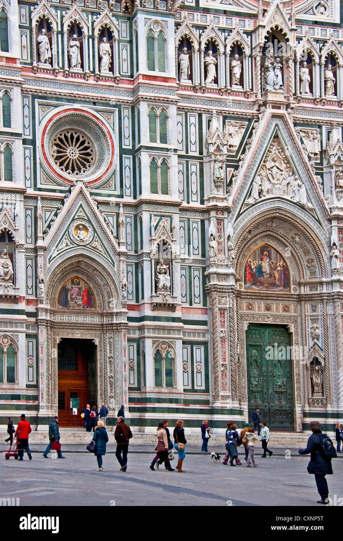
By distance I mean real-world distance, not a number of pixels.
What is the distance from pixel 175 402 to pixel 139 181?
904 centimetres

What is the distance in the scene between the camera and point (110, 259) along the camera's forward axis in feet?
128

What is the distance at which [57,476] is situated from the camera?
2227 cm

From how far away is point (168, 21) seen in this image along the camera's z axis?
41.2 meters

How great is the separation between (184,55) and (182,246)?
8356 millimetres

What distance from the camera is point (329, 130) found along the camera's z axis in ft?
145

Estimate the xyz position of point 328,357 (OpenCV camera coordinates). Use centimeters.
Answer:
(659, 363, 4122)

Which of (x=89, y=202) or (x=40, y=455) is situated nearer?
(x=40, y=455)

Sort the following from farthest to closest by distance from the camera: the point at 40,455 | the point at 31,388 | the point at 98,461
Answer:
the point at 31,388
the point at 40,455
the point at 98,461

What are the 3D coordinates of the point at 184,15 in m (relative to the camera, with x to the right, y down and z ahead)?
(0.54, -10.98, 42.25)

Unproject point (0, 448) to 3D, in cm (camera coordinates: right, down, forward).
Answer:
(-560, 584, 3216)

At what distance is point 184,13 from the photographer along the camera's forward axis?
139 feet

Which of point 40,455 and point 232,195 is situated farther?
point 232,195

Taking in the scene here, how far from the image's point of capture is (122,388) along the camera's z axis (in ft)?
124

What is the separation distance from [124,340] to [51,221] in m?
5.44

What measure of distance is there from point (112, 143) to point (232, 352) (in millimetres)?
9777

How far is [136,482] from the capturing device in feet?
70.2

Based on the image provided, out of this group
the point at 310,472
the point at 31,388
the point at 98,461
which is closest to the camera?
the point at 310,472

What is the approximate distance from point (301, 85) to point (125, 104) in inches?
340

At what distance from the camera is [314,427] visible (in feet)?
59.1

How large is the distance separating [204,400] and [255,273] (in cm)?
615

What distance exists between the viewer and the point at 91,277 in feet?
128
